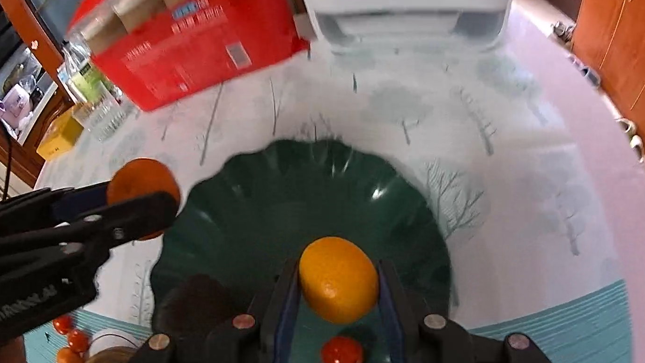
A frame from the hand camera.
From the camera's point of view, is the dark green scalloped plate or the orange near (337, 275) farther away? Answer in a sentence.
The dark green scalloped plate is the more distant one.
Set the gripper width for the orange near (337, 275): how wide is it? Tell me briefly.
Something like 3.0 cm.
